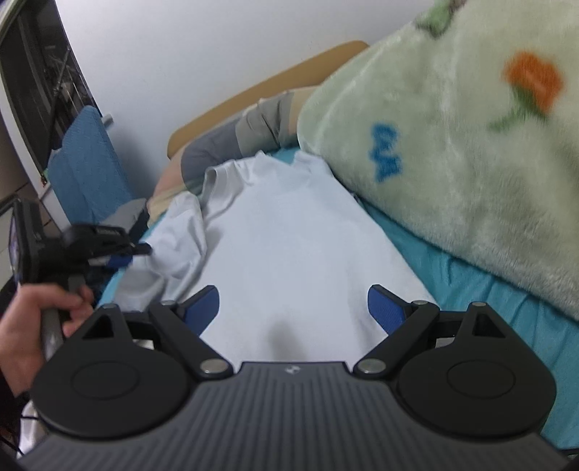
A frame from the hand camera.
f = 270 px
is the camera less than 10 cm away from the white cotton T-shirt at (x=300, y=253)
Write 1 for yes and 0 for no. Answer: 0
is the camera less than 60 cm away from the spot at pixel (x=206, y=262)
Write 1 for yes and 0 for no. Answer: 1
is the camera less than 4.9 cm away from the spot at pixel (x=402, y=332)
Write 1 for yes and 0 for no. Answer: 0
is the camera less than 28 cm away from the spot at pixel (x=503, y=250)
Write 1 for yes and 0 for no. Answer: 1
is the camera less than 110 cm away from the spot at pixel (x=228, y=180)
Write 1 for yes and 0 for no. Answer: 1
is the camera less than 50 cm away from the spot at pixel (x=253, y=296)
Write 1 for yes and 0 for no. Answer: 1
Has the spot at pixel (x=253, y=346) got more than 40 cm of space between it and the camera? Write 1 for yes and 0 for no. Answer: 0
